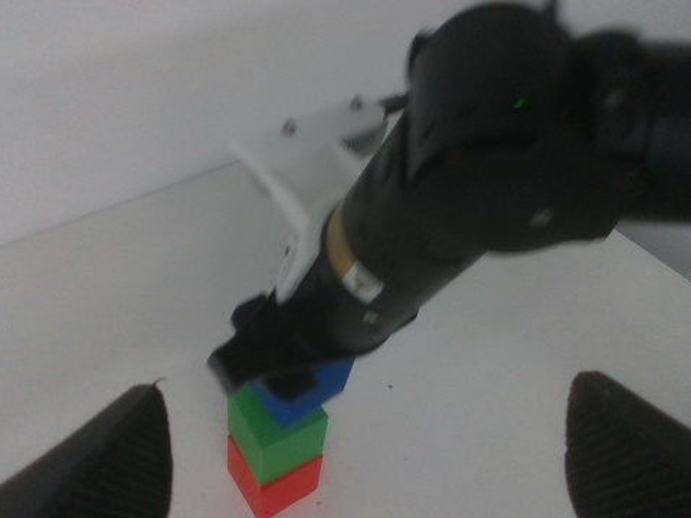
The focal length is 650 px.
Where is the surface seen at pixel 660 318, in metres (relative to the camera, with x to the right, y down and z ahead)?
(0.316, 0.060, 0.653)

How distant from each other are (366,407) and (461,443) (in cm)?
8.3

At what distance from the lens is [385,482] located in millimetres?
504

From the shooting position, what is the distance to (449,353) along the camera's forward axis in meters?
0.599

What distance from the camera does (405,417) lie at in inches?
21.52

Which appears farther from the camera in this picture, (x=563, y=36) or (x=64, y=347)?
(x=64, y=347)

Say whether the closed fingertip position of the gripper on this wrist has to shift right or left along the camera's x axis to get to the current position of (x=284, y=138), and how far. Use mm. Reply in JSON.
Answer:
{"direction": "left", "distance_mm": 35}

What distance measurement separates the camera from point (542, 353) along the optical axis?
0.609m

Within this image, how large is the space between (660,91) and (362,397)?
41.5 centimetres

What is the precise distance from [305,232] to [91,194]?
0.468 meters

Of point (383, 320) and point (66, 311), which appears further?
point (66, 311)

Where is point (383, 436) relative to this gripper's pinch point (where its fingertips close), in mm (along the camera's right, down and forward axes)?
(26, 117, 414)

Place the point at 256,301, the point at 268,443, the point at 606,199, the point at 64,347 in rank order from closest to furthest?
the point at 606,199 < the point at 256,301 < the point at 268,443 < the point at 64,347

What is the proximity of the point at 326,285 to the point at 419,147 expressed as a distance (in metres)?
0.094

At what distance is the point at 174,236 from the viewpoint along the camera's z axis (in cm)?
67.8

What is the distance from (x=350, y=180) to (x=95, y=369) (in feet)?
1.155

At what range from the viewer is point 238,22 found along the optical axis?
2.186 feet

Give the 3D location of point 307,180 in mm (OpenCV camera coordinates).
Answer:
(-18, -37, 306)

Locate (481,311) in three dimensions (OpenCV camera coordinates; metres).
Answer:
(0.134, 0.052, 0.639)

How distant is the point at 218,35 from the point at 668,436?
25.44 inches

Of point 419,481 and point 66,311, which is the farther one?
point 66,311

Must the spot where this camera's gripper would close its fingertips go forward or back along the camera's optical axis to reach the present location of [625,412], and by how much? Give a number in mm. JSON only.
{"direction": "back", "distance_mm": 22}

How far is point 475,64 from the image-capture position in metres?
0.196

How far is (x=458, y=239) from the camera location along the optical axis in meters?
0.205

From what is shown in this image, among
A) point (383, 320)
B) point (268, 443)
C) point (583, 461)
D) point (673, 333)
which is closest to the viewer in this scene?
point (583, 461)

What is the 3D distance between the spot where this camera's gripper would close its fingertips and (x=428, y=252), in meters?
0.112

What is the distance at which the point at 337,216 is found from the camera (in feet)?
0.856
